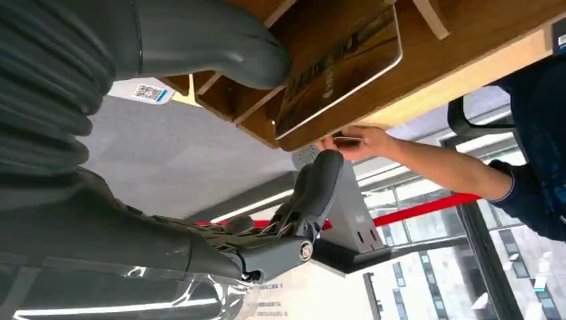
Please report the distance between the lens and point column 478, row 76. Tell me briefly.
Around 0.4 metres.
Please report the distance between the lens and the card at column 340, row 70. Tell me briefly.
Around 0.1 metres.
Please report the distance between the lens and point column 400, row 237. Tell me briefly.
Around 3.5 metres.
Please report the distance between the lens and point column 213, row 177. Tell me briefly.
Around 3.0 metres.
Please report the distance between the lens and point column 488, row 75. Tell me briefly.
Around 0.4 metres.
